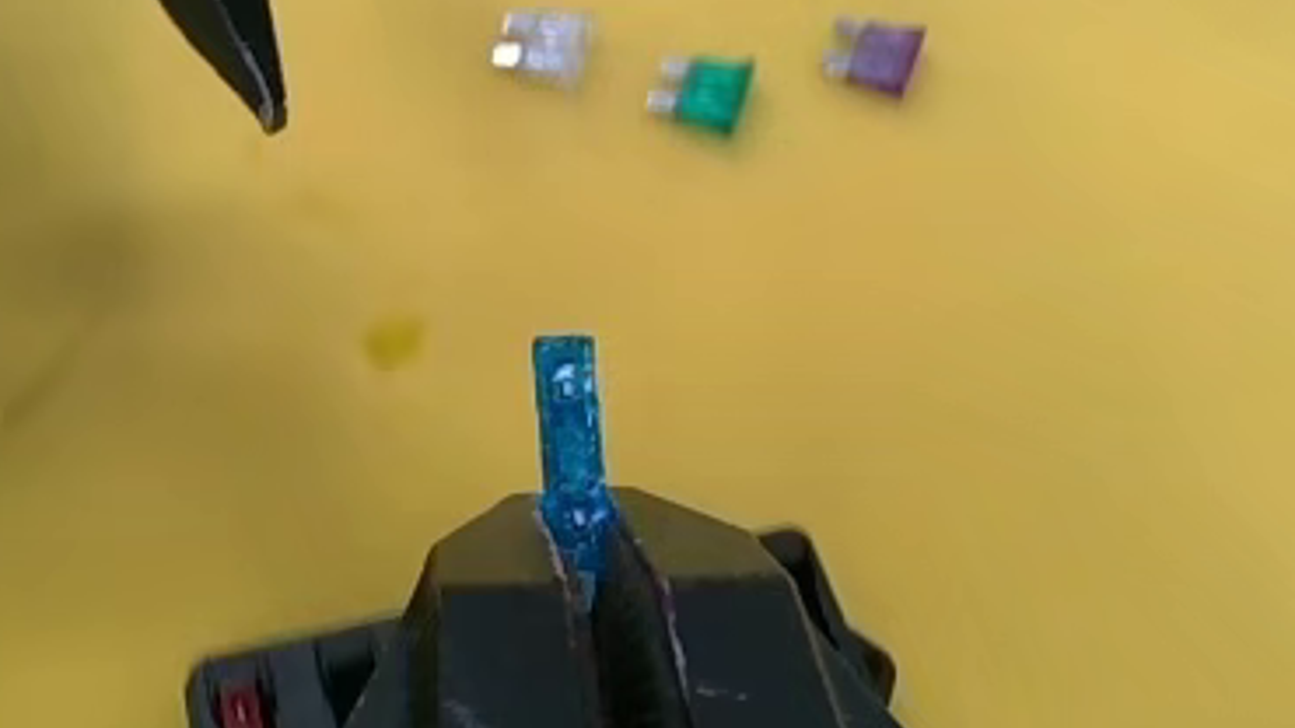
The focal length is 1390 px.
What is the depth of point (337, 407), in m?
0.234
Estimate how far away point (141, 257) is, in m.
0.249
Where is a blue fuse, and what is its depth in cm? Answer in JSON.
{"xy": [579, 505], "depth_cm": 9.0}
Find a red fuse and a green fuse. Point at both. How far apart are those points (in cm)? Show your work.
Red fuse: at (246, 722), depth ≈ 17.5 cm
Green fuse: at (705, 92), depth ≈ 26.8 cm
Gap in the image plane ≈ 12.7 cm
Depth gap = 26.8 - 17.5 = 9.3 cm
Straight-line distance = √(gap in the image plane² + depth gap²) = √(12.7² + 9.3²) = 15.7 cm
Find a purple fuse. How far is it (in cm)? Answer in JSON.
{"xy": [876, 57], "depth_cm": 27.4}
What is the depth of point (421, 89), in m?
0.271
